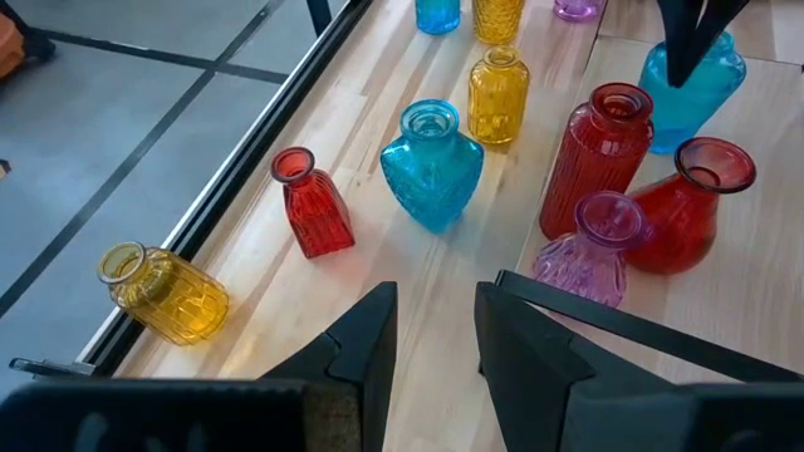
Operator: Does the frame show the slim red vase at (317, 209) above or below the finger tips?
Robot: Above
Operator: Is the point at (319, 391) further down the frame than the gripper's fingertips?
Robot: Yes
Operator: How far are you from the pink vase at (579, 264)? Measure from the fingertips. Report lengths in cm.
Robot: 17.5 centimeters
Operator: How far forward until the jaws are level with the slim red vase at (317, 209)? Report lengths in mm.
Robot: 246 millimeters
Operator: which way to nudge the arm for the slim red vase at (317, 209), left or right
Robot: Left
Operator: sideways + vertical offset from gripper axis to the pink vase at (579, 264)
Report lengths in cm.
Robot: Right 9.9 centimeters; down 5.2 centimeters
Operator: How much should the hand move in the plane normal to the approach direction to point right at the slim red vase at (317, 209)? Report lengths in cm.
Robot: Left 8.8 centimeters; down 5.0 centimeters
